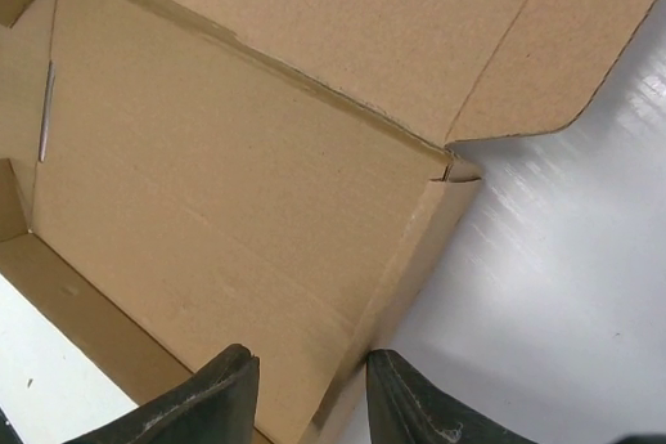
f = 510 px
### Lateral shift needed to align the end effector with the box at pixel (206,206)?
I'd say 0.041 m to the left.

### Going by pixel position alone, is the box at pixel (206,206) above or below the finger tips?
In the image, the box at pixel (206,206) is above the finger tips.

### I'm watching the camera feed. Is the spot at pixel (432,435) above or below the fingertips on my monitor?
In the frame, the spot at pixel (432,435) is below the fingertips.

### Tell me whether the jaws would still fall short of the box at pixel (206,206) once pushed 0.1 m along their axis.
No.

